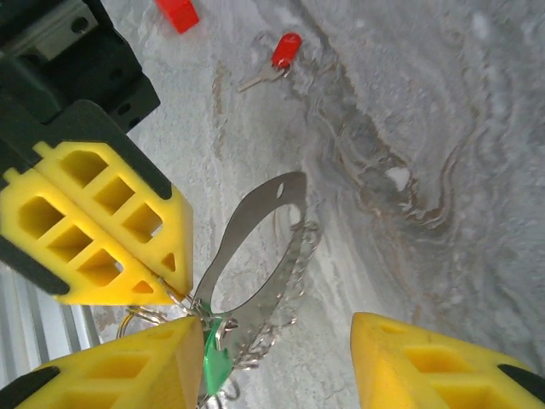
Q: Which direction, right or left, in the camera's frame, would you tell someone to slide the red block near <177, 13> so it sits level with the gripper side to side?
(A) left
(B) right
A: (B) right
Q: Is the gripper's horizontal pixel coordinate smaller or larger than the red block near <177, 13>'s, when x is measured from the right edge of the camera image?
(A) larger
(B) smaller
A: (B) smaller
